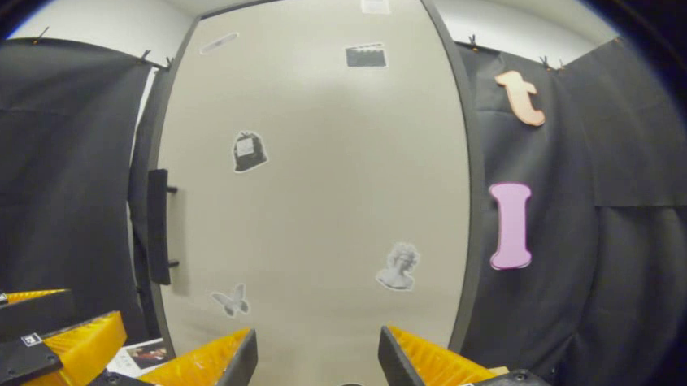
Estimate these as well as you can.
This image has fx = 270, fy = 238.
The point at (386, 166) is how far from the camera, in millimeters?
That's 222 mm.
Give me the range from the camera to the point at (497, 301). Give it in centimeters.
Estimated at 77.6 cm.
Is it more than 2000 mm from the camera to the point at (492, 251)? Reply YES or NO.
NO
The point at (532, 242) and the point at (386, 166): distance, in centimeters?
They're about 93.7 cm apart.
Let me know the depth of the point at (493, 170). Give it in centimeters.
About 89.1 cm.
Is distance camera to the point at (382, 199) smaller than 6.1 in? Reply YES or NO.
NO
